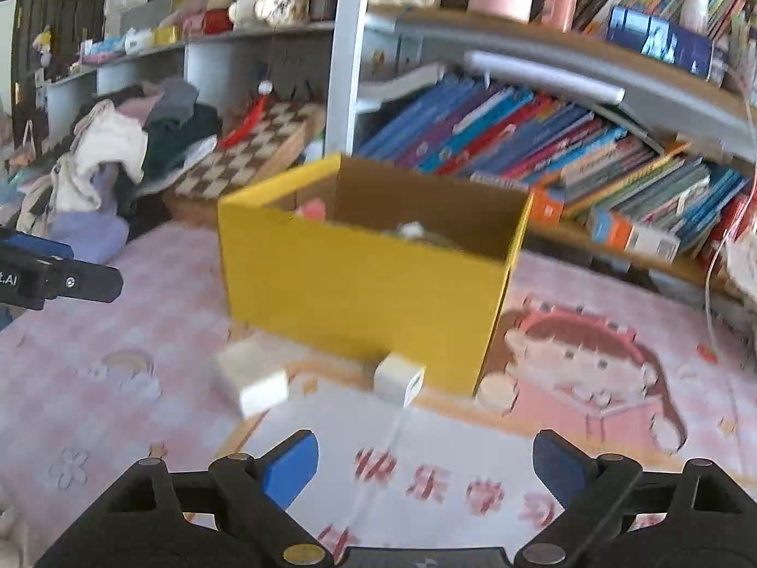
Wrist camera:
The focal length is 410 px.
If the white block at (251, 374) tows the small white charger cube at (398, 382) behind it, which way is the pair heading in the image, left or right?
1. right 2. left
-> 2
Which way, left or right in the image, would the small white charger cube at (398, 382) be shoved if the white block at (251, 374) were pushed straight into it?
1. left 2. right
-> 2
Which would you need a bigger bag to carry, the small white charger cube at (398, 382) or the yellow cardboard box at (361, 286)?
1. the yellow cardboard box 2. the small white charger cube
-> 1
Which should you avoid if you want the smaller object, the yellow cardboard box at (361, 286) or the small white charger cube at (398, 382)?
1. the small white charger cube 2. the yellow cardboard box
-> 2
